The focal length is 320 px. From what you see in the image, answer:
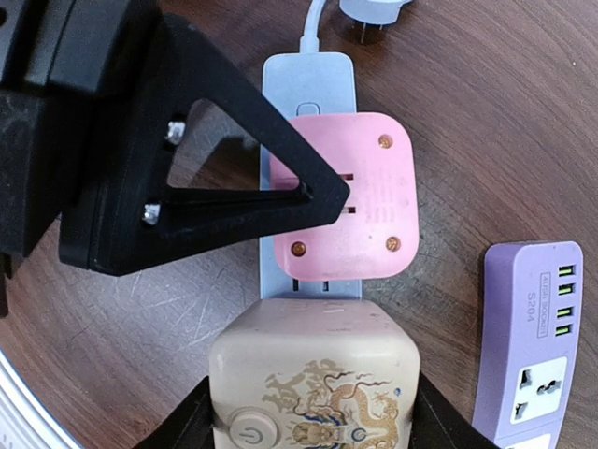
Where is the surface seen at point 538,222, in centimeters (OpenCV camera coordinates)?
(13.9, 0.0, 15.2)

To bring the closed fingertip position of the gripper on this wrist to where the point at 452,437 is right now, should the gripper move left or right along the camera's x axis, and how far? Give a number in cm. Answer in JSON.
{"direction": "right", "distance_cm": 3.1}

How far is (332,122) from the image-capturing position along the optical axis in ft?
0.391

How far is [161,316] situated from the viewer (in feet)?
0.544

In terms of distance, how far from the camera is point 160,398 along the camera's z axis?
0.163 meters

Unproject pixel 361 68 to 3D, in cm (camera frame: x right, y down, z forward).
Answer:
(3.3, -8.8, 16.5)

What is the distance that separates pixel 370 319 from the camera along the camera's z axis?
8.9 centimetres

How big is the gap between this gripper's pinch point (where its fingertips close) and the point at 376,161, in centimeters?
8.5

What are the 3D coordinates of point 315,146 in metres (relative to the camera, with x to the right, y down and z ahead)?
(0.004, -0.029, 0.119)

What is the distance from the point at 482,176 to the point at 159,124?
162 millimetres

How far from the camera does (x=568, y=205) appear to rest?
0.494 ft

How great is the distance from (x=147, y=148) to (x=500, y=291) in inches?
6.22

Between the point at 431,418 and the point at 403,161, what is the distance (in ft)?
0.291

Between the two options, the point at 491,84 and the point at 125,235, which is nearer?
the point at 125,235

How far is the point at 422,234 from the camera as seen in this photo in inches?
6.20

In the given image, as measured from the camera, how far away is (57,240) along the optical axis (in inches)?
6.89

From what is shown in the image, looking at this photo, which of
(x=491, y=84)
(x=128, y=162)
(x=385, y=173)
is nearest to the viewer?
(x=128, y=162)

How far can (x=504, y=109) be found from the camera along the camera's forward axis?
15.7cm

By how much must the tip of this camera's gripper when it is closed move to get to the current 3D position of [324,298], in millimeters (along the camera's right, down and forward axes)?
(8, -21, 43)

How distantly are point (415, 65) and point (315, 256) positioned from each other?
130 mm

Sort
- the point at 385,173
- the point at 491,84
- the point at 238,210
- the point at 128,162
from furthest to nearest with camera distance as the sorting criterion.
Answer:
the point at 491,84 > the point at 385,173 > the point at 238,210 > the point at 128,162

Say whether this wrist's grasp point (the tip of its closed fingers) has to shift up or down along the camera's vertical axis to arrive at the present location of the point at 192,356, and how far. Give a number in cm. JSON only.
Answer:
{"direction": "down", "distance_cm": 2.2}

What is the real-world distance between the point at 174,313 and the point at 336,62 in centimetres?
15.9

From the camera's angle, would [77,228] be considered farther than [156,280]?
No

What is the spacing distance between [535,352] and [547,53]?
19.6 cm

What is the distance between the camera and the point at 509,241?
0.153 metres

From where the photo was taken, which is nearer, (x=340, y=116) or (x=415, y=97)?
(x=340, y=116)
